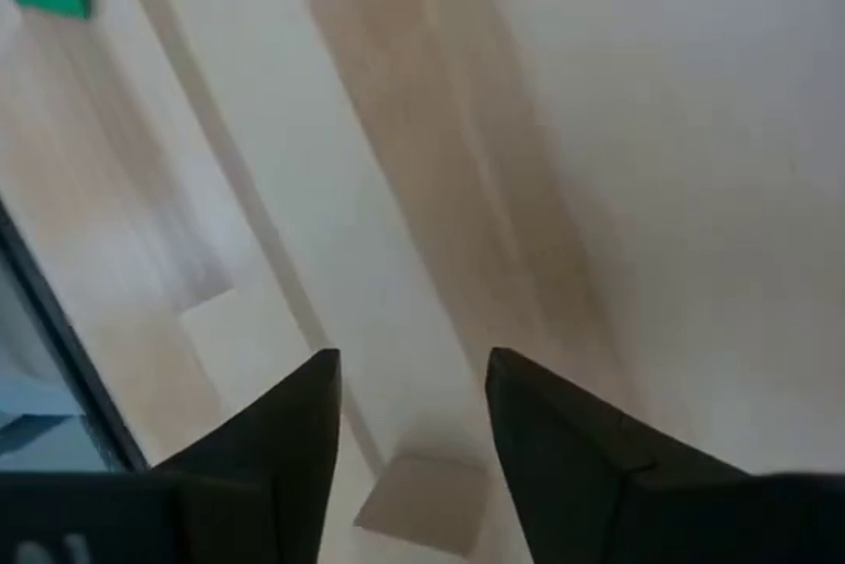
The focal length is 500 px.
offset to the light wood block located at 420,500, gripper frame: right: 0.4cm, down: 4.7cm, forward: 1.0cm
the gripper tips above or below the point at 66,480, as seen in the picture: above
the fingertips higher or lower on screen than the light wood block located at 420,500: higher
